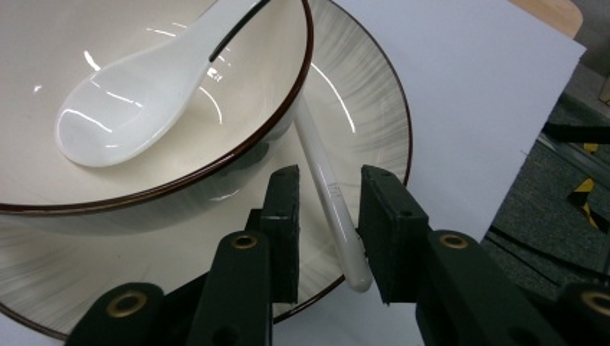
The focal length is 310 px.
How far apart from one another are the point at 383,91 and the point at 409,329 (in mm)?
104

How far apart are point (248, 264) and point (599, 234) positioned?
1.160 metres

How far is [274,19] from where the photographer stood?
0.329 feet

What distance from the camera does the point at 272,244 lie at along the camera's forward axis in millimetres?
73

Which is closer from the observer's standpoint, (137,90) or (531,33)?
(137,90)

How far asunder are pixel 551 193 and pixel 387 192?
3.508 feet

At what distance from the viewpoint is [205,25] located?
4.15 inches

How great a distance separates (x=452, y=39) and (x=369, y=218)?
0.175m

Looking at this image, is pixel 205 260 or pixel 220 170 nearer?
pixel 220 170

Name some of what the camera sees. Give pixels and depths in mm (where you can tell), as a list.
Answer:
- white spoon (144, 92): 115 mm
- plate (374, 114): 145 mm
- bowl (238, 144)
- white chopstick (327, 195): 101 mm

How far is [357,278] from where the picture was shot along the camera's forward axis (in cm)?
8.7

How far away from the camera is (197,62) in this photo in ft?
0.350

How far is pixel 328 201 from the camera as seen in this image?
10.0cm

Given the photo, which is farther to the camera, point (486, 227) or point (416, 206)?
point (486, 227)

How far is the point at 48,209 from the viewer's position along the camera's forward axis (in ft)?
0.202

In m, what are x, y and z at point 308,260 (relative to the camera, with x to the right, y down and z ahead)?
(0.002, 0.029, 0.106)

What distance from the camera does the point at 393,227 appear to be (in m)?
0.073

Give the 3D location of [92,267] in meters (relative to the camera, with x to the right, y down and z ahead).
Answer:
(-0.074, 0.033, 0.109)
